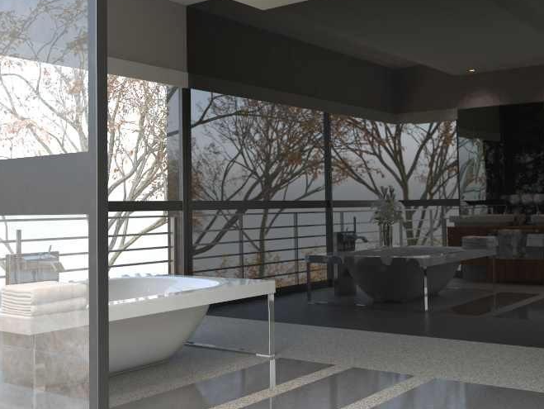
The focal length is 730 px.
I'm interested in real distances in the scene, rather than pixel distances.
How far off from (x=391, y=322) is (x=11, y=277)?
425 centimetres

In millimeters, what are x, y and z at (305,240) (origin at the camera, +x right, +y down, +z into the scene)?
(288, 308, 6283)

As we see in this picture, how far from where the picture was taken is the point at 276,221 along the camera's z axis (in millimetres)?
6467

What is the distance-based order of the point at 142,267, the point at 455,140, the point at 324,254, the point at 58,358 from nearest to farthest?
the point at 58,358
the point at 455,140
the point at 324,254
the point at 142,267

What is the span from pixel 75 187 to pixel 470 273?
4.69m

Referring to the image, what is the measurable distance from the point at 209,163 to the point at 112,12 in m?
1.63

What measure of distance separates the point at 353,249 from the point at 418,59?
160 cm

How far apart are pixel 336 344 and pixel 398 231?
104 cm

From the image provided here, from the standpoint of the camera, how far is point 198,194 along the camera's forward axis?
701 cm

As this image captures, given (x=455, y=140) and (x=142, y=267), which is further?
(x=142, y=267)

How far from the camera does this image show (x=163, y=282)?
539 cm

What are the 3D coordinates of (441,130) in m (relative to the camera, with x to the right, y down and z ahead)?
(1.28, -0.56, 5.54)

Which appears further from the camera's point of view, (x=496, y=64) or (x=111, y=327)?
(x=496, y=64)

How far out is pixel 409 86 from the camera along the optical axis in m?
5.69

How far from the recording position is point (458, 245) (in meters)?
5.48

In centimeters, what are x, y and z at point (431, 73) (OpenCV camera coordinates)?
(122, -100, 558)

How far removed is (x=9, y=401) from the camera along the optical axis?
2034mm

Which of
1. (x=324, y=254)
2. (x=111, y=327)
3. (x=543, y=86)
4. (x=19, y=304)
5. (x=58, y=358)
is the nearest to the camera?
(x=58, y=358)

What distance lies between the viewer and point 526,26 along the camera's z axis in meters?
5.15

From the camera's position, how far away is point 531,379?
4.23 meters

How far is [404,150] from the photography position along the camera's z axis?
5728mm

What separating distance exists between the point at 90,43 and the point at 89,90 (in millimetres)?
71

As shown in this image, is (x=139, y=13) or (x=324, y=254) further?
(x=139, y=13)
